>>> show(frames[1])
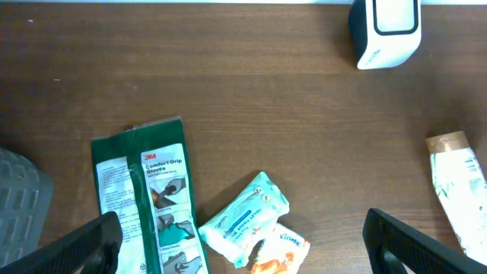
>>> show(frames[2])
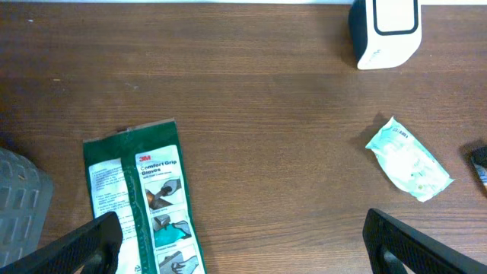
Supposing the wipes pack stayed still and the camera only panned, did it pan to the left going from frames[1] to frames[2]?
yes
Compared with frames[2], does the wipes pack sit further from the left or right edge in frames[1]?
right
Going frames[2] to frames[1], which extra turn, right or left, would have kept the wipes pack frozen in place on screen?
left
